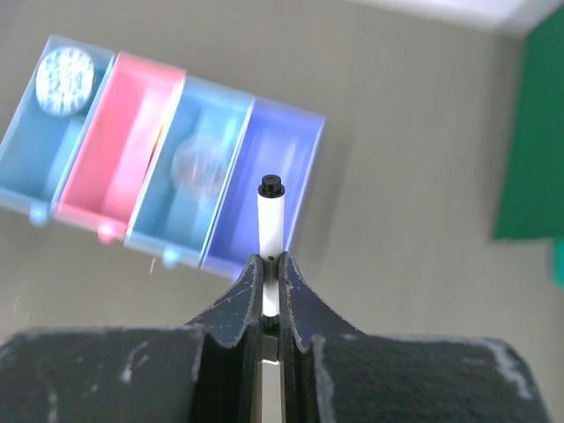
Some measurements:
1. pixel (x=161, y=145) further from lens than pixel (x=316, y=249)
Answer yes or no.
No.
2. Along the viewing direction, how far away is pixel (x=356, y=289)? Use a full sentence.
Relative to the camera, pixel (x=356, y=289) sits at a depth of 39.2 cm.
3. Does pixel (x=467, y=227) lie beyond 59 cm of the camera? Answer yes or no.
No.
4. dist pixel (x=356, y=289) to pixel (x=148, y=270)? Use a full sentence.
Pixel (x=356, y=289) and pixel (x=148, y=270) sit about 23.6 cm from each other.
5. Depth reading at pixel (x=148, y=270)? Use a full sentence.
Pixel (x=148, y=270) appears at a camera distance of 38.9 cm.
6. From the camera, how far is pixel (x=106, y=241)? Use a full sentence.
Pixel (x=106, y=241) has a depth from the camera of 39.2 cm.
7. How far is pixel (x=467, y=227) located from pixel (x=106, y=241)? Use a full sentence.
The distance separating pixel (x=467, y=227) and pixel (x=106, y=241) is roughly 42.0 cm.
8. how far pixel (x=38, y=278) from pixel (x=316, y=249)
Use a full sentence.
The actual distance between pixel (x=38, y=278) and pixel (x=316, y=249) is close to 31.6 cm.
